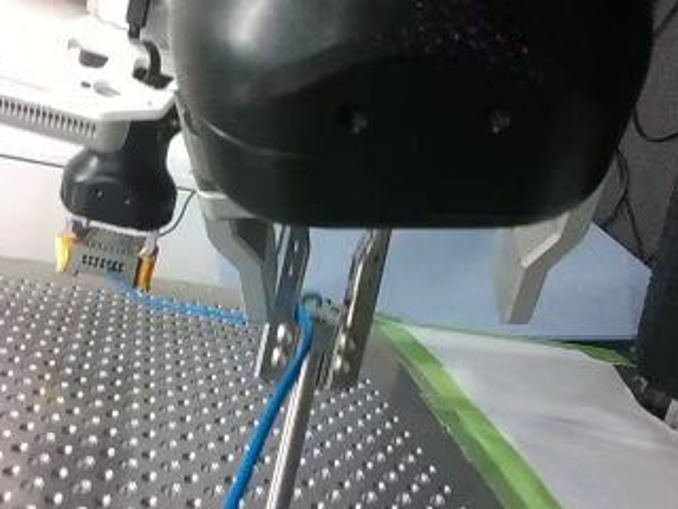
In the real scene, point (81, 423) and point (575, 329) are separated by 640 mm, point to point.
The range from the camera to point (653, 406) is 696 mm.
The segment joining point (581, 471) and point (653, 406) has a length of 312 mm.
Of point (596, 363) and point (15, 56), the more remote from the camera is point (596, 363).
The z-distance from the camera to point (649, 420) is 636 mm.
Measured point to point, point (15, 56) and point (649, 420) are 621 mm apart.
